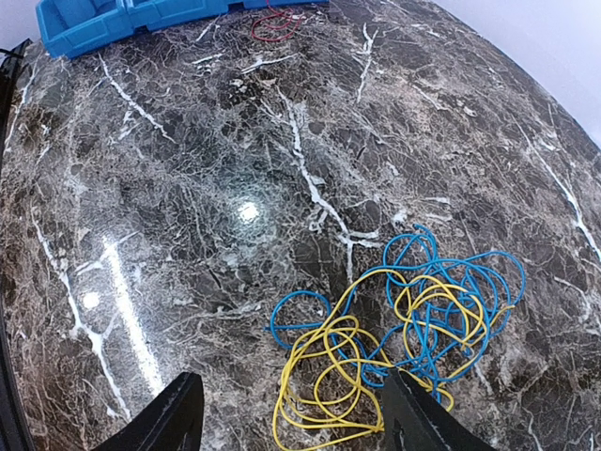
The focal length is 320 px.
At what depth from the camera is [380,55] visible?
34.1cm

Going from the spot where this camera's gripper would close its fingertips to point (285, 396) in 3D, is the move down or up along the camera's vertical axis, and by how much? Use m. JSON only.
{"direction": "down", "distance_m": 0.061}

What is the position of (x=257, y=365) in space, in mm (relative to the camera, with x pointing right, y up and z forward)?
(-23, -96, 208)

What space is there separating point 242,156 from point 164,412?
9.49 inches

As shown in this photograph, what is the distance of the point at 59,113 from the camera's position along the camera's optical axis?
33.6 cm

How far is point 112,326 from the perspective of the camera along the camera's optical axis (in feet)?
0.725

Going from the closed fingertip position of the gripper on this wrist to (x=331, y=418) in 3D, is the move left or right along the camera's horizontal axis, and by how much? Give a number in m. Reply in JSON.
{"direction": "right", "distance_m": 0.026}

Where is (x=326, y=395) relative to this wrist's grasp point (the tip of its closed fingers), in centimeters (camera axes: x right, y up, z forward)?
(2.3, -6.2, 10.4)

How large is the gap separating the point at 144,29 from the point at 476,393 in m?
0.597

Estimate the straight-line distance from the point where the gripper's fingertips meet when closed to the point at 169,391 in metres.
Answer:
0.038

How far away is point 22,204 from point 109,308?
191 mm

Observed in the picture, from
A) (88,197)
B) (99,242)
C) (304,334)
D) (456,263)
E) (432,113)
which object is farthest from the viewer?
(432,113)

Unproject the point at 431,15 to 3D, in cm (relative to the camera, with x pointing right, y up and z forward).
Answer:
(21.4, 32.3, 38.9)

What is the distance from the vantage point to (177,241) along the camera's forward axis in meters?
0.250

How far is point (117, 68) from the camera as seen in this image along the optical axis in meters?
0.364

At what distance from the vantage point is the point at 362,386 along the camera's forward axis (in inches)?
7.69

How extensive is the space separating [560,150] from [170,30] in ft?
1.784

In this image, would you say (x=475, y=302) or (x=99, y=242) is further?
(x=99, y=242)

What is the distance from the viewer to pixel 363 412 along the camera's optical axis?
7.50 inches

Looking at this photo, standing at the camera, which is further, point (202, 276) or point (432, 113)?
point (432, 113)

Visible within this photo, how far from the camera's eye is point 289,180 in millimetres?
269

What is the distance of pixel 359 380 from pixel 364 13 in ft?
1.494

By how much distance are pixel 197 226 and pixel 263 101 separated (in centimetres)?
14.7

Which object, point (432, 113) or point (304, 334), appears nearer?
point (304, 334)

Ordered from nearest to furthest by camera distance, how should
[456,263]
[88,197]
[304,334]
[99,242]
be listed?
[304,334] < [456,263] < [99,242] < [88,197]

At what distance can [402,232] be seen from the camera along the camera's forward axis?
0.245 meters

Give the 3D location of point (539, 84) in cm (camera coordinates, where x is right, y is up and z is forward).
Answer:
(34.7, 19.9, 32.8)
